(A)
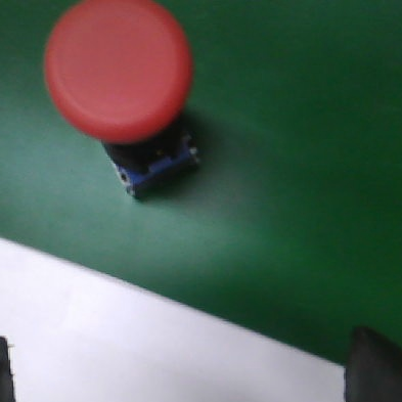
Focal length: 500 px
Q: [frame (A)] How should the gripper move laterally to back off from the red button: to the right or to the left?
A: Right
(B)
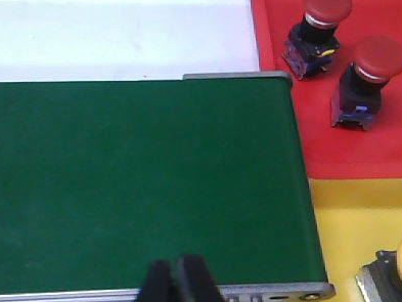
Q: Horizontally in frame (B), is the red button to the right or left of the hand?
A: Right
